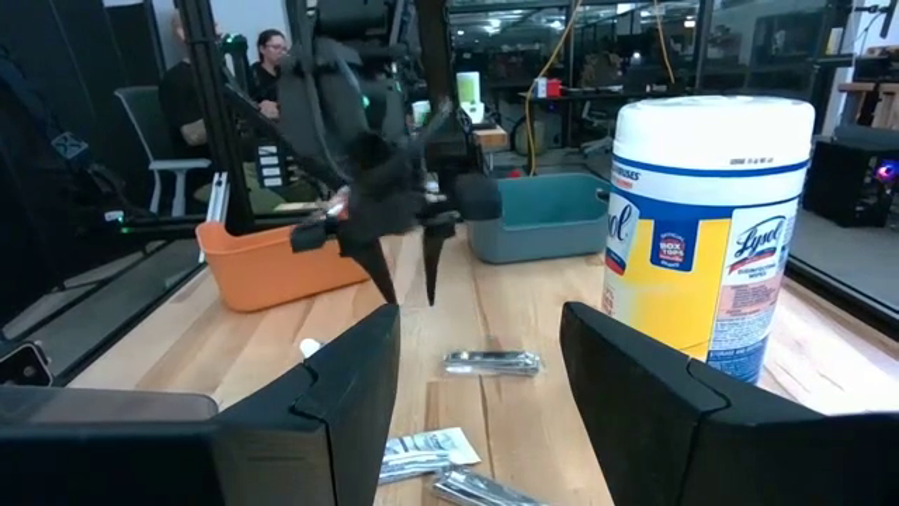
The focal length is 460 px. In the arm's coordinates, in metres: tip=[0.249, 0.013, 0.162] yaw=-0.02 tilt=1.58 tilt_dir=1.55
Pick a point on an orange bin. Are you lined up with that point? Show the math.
Orange bin: pixel (267, 276)
Spot straight below the gripper: below the image
Offset right in the image ≈ -0.225 m
Offset up in the image ≈ 0.367 m
Image right, in the arm's axes = (cos(yaw), sin(yaw)) = (cos(-0.02), sin(-0.02)) = (1.000, -0.020)
Image up, in the arm's axes = (-sin(yaw), cos(yaw)) = (0.020, 1.000)
Move = offset right × image right + offset up × image up = -0.225 × (1.000, -0.020) + 0.367 × (0.020, 1.000) = (-0.218, 0.371) m
Target = tip + move = (0.249, 0.013) + (-0.218, 0.371) = (0.031, 0.384) m
Distance to move = √((-0.218)² + 0.371²) = 0.430 m
Lined up (within 0.02 m)? 0.430 ≥ 0.02, so no
